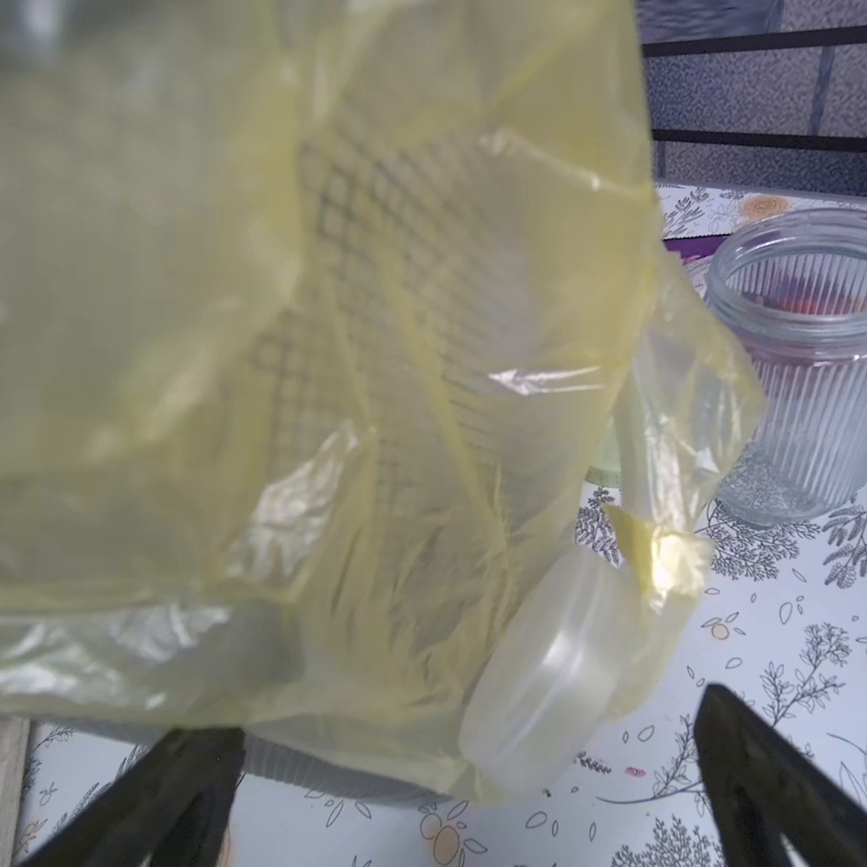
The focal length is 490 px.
Need the left-right offset of the wider ribbed jar located at (824, 281) wrt the fingertips. Right by 6.2 inches.
how far ahead along the gripper direction is the wider ribbed jar located at (824, 281) 6.1 inches.
